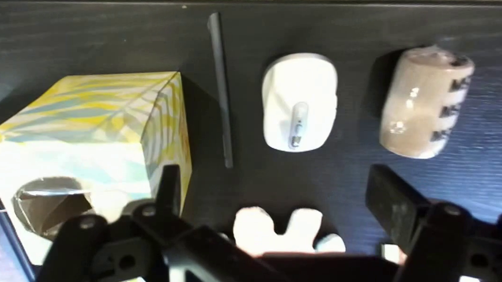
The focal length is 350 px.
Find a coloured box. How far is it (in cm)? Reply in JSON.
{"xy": [96, 107], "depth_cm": 25.0}
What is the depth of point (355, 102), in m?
0.311
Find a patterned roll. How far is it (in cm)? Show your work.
Pixel: (423, 103)
Endpoints: (406, 156), (442, 48)
Apparent span = √((442 - 406)² + (156 - 48)²) = 114 px
Actual span ≈ 8.7 cm
Distance from the camera = focal length × actual span / apparent span = 350 × 8.7 / 114 = 26.7 cm
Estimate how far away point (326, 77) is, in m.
0.275
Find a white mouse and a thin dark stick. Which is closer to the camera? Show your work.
White mouse: pixel (317, 86), depth ≈ 27.3 cm
Thin dark stick: pixel (221, 91), depth ≈ 31.3 cm
Comparison: 27.3 < 31.3
Answer: white mouse
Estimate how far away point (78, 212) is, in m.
0.277
